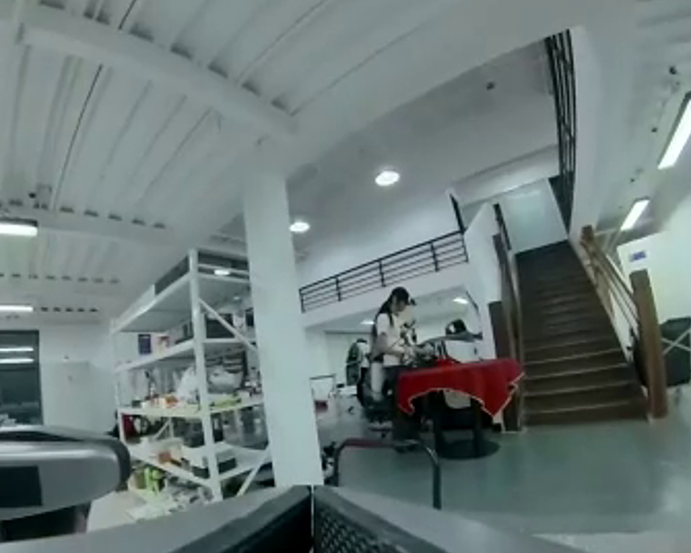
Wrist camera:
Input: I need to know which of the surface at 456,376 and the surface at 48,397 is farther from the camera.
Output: The surface at 48,397.
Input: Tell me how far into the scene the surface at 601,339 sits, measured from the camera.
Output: 3.14 m.
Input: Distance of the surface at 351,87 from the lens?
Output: 1.87 m.
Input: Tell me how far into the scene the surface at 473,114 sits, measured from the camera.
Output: 6.25 m.
